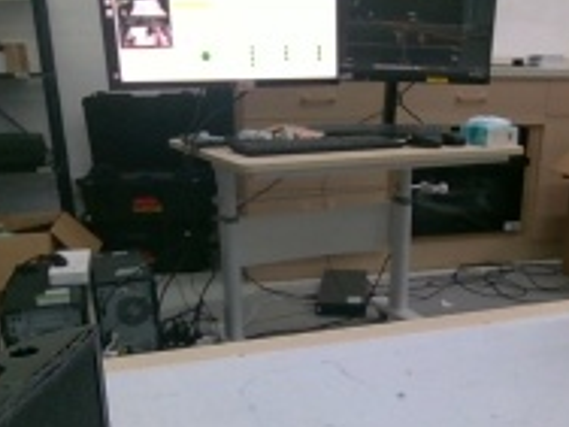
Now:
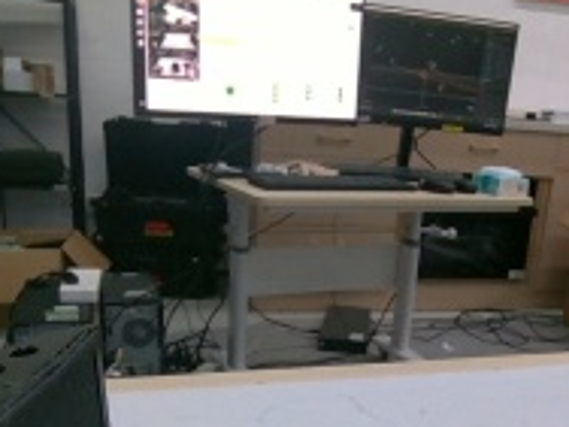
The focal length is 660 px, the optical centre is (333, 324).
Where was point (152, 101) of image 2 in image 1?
[127, 73]
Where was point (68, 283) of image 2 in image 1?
[57, 266]
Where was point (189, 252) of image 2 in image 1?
[179, 226]
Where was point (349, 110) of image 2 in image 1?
[330, 68]
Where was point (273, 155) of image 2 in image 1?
[256, 121]
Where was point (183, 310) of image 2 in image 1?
[176, 285]
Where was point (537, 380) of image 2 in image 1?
[528, 332]
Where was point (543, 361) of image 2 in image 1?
[534, 312]
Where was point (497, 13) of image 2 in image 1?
out of view
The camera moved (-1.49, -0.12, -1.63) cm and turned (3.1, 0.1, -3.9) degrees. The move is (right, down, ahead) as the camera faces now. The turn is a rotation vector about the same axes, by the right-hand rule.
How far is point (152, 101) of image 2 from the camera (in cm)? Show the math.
In image 1: (127, 73)
Lens distortion: small
Corrected for the turn = (127, 73) rotated by (-3.1, -0.1, 3.9) degrees = (146, 100)
Disparity in x = 146 - 152 = -6 px, too small to triangulate
Depth by eye ≈ 164.5 cm
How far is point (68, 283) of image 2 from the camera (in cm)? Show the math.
In image 1: (57, 266)
Lens distortion: small
Corrected for the turn = (57, 266) rotated by (-3.1, -0.1, 3.9) degrees = (60, 283)
Disparity in x = 60 - 68 = -8 px, too small to triangulate
Depth by eye ≈ 162.3 cm
